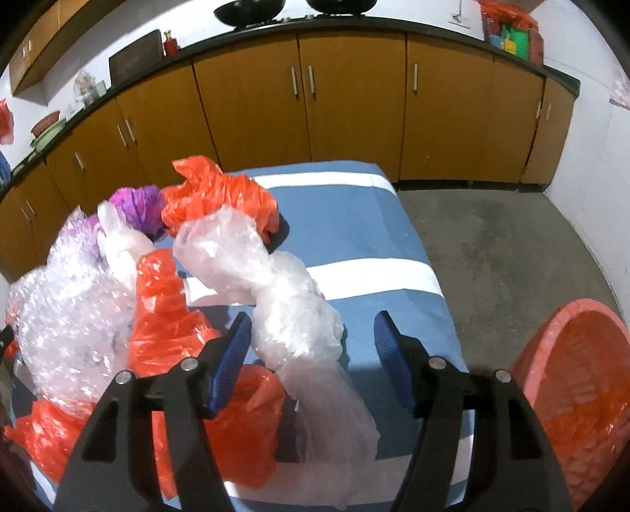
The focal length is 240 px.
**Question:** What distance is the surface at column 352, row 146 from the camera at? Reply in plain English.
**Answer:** The estimated depth of the surface at column 352, row 146 from the camera is 0.880 m.

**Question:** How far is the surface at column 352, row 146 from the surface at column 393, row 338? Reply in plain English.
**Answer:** Going straight from the surface at column 352, row 146 to the surface at column 393, row 338 covers 0.927 m.

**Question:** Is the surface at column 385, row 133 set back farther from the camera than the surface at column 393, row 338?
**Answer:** Yes

